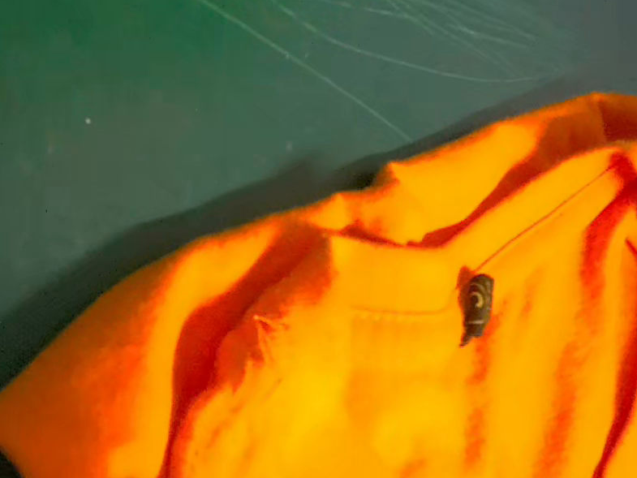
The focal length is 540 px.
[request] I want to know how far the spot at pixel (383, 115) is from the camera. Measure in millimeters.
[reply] 157 mm
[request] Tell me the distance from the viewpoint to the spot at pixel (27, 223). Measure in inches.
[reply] 3.5 in
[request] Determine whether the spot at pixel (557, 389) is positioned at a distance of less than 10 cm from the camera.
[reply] no
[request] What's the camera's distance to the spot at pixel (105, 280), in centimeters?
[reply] 9.9 cm
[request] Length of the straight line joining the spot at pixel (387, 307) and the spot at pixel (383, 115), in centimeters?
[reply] 4.9 cm
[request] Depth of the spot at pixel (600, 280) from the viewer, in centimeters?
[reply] 21.2 cm
